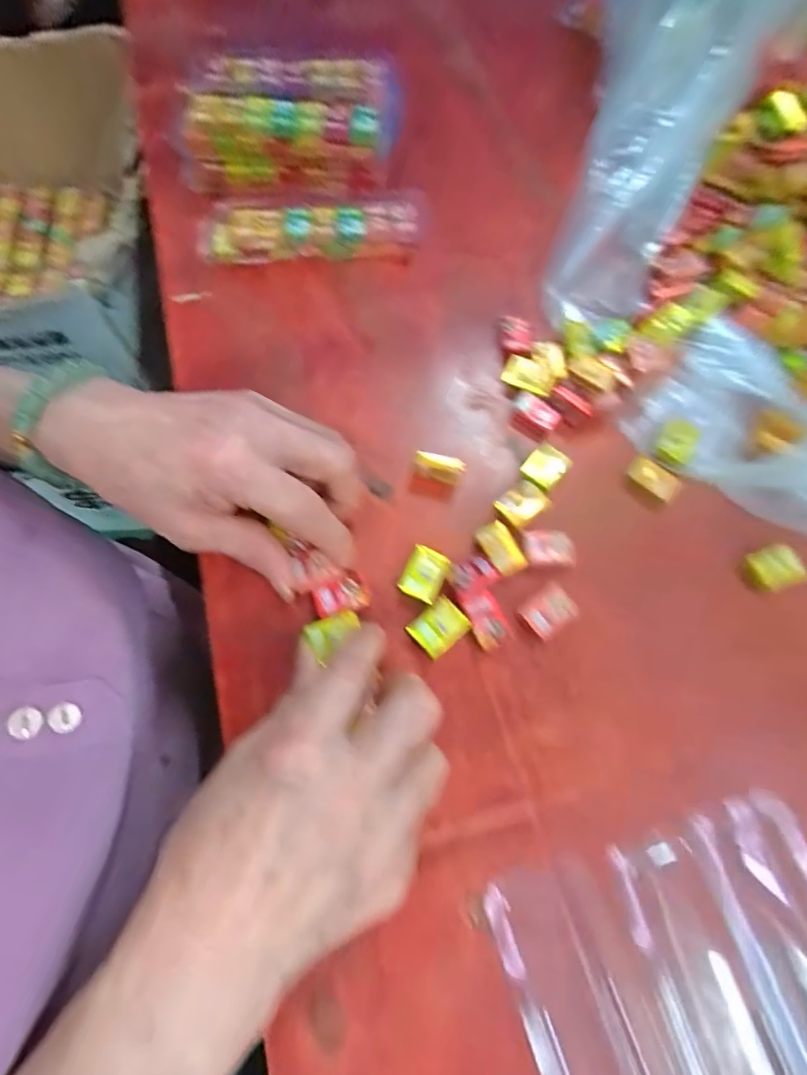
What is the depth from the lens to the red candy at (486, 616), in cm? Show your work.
Edges: (463, 590), (493, 650)
Real span across the view ≈ 3.2 cm
Span in pixels = √((493 - 463)² + (650 - 590)²) = 67 px
Focal length ≈ 510 px
Distance from the camera = focal length × real span / span in pixels = 510 × 3.2 / 67 = 24.4 cm
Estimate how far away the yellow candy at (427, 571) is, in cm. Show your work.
Edges: (436, 550), (412, 599)
Real span across the view ≈ 2.7 cm
Span in pixels = √((436 - 412)² + (599 - 550)²) = 55 px
Distance from the camera = focal length × real span / span in pixels = 510 × 2.7 / 55 = 25.0 cm
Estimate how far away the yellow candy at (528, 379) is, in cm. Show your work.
Edges: (502, 369), (555, 384)
Real span across the view ≈ 3.2 cm
Span in pixels = √((555 - 502)² + (384 - 369)²) = 55 px
Distance from the camera = focal length × real span / span in pixels = 510 × 3.2 / 55 = 29.7 cm
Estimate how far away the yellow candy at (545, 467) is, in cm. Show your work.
Edges: (558, 449), (532, 483)
Real span across the view ≈ 2.4 cm
Span in pixels = √((558 - 532)² + (483 - 449)²) = 43 px
Distance from the camera = focal length × real span / span in pixels = 510 × 2.4 / 43 = 28.5 cm
